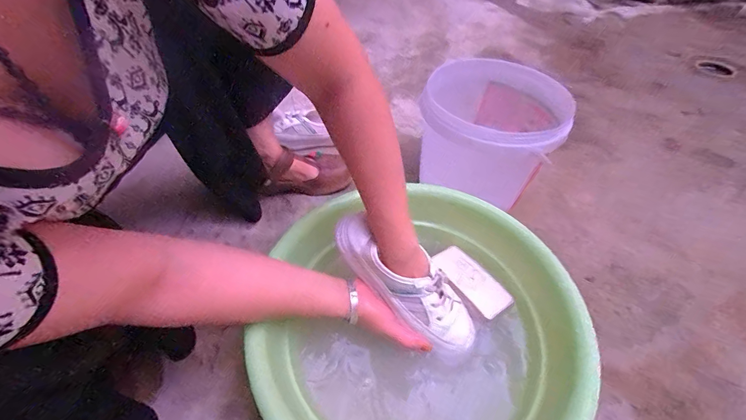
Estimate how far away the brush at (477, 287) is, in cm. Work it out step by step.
Opposite edges: (443, 250), (502, 312)
Actual span across the view ≈ 12.1 cm
Span in the image = √((502 − 443)² + (312 − 250)²) = 86 px
Focal length ≈ 340 px
Distance = focal length × actual span ÷ span in the image = 340 × 12.1 ÷ 86 = 47.8 cm
